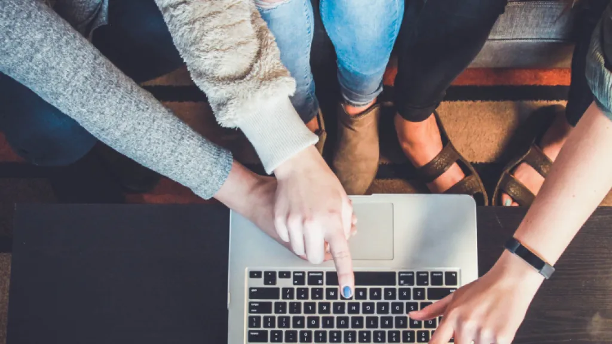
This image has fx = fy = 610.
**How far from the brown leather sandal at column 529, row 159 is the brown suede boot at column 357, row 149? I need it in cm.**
33 centimeters.

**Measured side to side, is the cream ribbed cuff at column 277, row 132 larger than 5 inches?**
No.

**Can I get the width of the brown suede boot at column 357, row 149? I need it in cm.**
8 centimeters.

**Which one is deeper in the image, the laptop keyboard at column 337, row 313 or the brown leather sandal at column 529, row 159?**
The brown leather sandal.

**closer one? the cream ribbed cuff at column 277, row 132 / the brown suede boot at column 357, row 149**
The cream ribbed cuff.

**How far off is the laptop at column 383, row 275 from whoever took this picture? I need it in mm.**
779 millimeters.

